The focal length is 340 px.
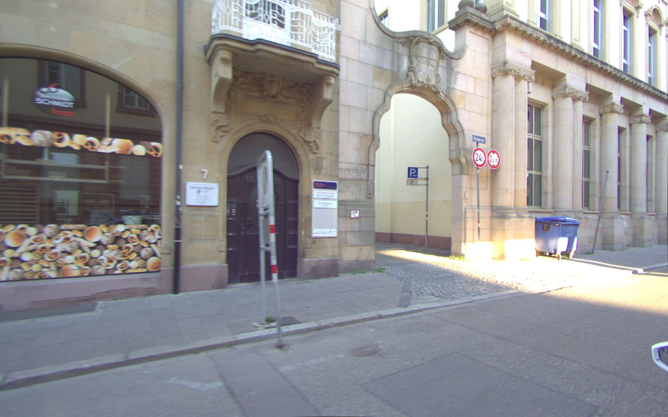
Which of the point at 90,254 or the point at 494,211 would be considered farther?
the point at 494,211

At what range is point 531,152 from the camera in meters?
13.4

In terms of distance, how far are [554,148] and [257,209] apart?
1247 centimetres

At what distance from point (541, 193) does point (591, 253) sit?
2.78 meters

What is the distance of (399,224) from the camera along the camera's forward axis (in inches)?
579

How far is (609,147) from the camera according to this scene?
574 inches

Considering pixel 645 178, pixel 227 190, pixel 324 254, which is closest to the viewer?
pixel 227 190

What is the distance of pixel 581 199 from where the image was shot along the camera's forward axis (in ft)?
49.4

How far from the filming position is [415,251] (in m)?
11.9

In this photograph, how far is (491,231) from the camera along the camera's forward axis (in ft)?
35.6

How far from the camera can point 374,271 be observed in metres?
8.32

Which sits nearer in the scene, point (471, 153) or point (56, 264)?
point (56, 264)

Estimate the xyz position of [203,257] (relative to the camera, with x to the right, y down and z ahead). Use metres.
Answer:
(-2.43, 0.82, 6.28)

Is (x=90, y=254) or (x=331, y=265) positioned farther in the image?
(x=331, y=265)

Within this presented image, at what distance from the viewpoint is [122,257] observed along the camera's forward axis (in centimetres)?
578

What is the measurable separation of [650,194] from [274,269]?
67.8 feet

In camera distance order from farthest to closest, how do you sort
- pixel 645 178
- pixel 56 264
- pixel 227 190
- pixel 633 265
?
pixel 645 178 > pixel 633 265 > pixel 227 190 > pixel 56 264

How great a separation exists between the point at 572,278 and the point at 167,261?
8.94 m

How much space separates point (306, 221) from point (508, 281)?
4.84 meters

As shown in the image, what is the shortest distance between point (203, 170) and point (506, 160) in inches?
356

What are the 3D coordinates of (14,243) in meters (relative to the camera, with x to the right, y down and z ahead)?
(-4.79, 0.46, 5.09)

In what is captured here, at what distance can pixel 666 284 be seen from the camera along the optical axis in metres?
7.67

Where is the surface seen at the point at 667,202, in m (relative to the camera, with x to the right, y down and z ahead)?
(17.41, -0.44, 17.99)
